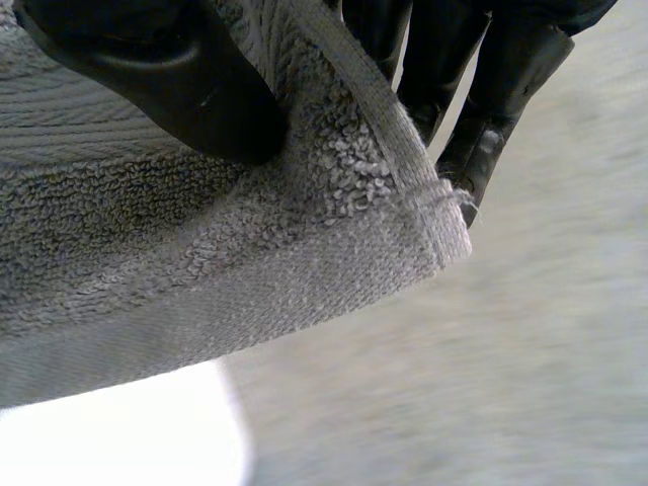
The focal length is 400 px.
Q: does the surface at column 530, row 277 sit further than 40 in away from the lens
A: no
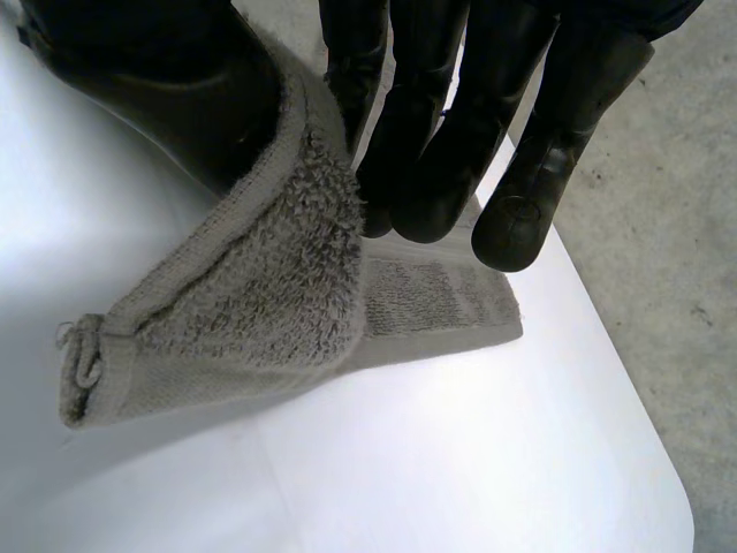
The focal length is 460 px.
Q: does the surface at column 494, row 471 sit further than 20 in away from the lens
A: no
